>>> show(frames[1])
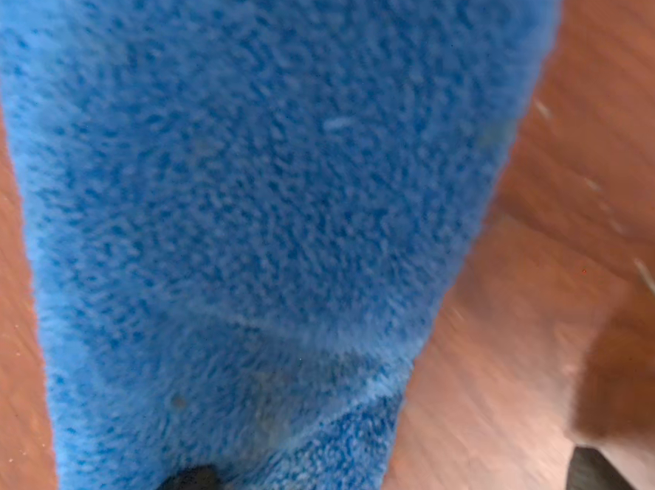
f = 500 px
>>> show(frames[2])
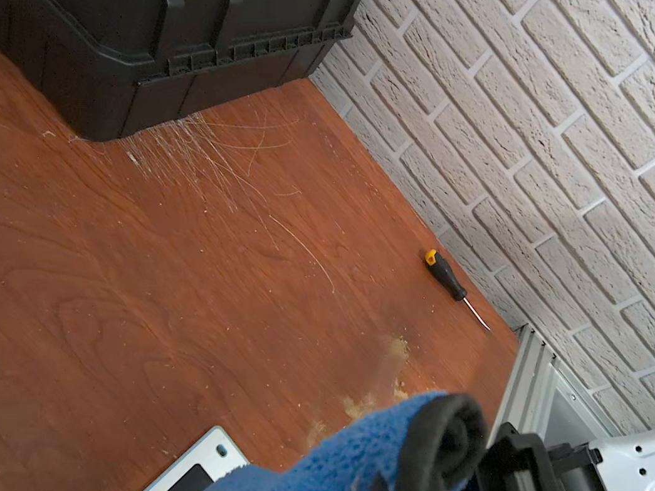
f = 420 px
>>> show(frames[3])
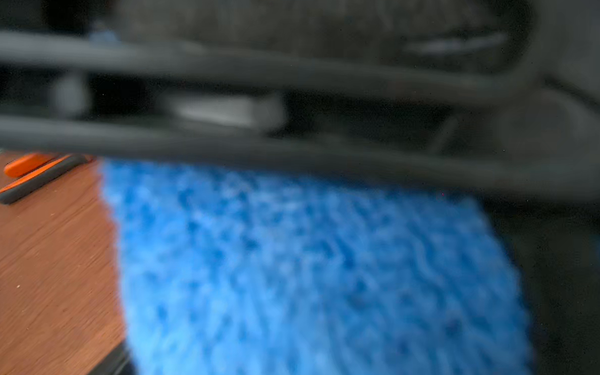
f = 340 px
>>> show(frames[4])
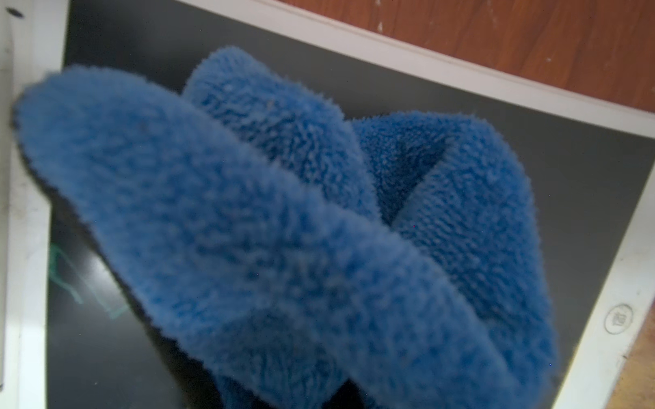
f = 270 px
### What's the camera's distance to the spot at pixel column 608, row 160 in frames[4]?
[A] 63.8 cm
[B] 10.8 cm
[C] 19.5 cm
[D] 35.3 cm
B

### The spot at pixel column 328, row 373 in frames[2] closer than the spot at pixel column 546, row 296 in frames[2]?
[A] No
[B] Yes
B

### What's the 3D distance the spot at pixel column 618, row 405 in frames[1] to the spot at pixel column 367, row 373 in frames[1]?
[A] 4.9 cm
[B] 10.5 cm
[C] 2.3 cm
A

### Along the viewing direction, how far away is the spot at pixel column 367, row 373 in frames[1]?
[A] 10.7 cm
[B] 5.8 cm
A

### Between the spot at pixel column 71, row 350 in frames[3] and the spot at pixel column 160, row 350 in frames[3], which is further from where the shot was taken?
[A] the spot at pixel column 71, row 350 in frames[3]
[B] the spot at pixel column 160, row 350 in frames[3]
A

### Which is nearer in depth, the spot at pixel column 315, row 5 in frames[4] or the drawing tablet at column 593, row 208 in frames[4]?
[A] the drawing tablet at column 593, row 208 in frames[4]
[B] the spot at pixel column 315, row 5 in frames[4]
B

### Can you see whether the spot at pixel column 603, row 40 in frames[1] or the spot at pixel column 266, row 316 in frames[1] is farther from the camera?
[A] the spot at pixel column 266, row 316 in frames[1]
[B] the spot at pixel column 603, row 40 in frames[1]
A

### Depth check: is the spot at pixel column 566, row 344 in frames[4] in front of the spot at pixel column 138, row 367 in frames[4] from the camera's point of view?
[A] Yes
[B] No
B

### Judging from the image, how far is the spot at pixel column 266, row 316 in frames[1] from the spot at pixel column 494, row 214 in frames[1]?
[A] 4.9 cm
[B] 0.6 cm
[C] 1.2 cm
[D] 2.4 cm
A

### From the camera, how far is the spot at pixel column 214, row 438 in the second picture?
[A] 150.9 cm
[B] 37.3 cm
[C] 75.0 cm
B

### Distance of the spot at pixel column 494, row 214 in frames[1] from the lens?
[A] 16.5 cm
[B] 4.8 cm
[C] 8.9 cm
C

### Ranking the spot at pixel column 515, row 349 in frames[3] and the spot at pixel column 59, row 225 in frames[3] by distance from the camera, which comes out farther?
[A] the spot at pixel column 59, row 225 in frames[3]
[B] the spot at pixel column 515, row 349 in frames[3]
A

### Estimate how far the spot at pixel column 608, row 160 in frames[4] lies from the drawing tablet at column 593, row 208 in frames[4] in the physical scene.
1.8 cm.

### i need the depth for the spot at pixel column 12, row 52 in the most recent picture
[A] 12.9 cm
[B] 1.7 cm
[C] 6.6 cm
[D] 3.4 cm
C

